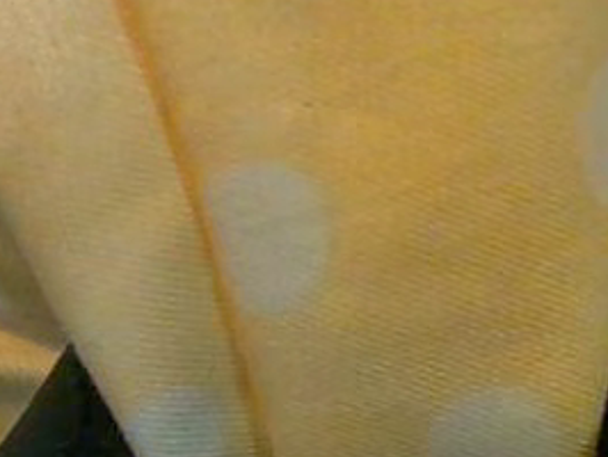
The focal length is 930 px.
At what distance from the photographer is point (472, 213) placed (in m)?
0.06

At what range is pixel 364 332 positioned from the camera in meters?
0.07

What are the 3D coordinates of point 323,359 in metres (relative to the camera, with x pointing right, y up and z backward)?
(0.001, -0.010, -0.067)

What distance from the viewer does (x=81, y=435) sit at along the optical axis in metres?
0.07

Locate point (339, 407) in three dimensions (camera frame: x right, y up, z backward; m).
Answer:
(0.003, -0.013, -0.067)

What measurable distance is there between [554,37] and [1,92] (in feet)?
0.13

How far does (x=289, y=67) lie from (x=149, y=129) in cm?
1.1

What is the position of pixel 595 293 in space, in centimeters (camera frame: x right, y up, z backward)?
(2.1, -0.5, -6.6)

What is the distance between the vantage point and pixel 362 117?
0.06 m

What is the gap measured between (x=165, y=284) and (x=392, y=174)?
1.8 centimetres

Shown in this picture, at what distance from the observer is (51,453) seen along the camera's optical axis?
0.07m

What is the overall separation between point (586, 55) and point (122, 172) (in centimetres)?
3.3

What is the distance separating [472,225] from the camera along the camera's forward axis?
0.208 ft

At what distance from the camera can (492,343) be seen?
65mm

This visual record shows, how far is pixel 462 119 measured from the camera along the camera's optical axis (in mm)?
63

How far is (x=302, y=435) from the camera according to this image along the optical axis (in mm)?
69

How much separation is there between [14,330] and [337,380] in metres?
0.07
